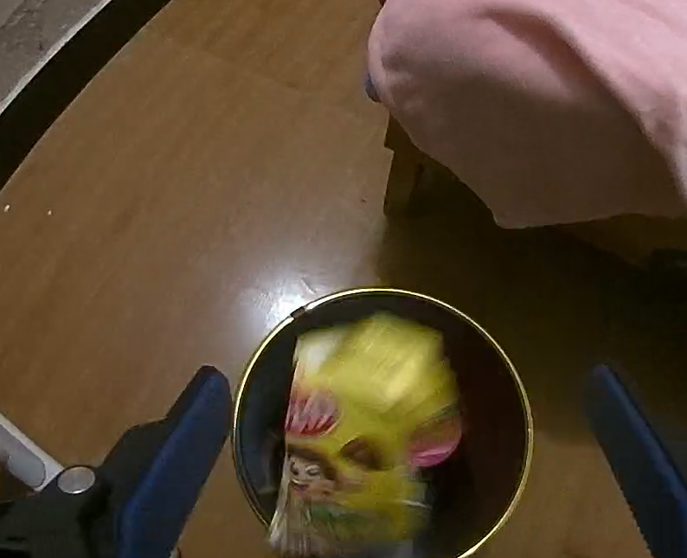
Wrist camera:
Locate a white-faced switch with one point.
No white-faced switch in view, so I can't say.
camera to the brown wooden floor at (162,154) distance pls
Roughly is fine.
Approximately 0.79 metres
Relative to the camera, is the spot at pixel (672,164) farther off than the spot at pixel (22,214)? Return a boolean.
False
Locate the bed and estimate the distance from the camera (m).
(662,14), 0.35 metres
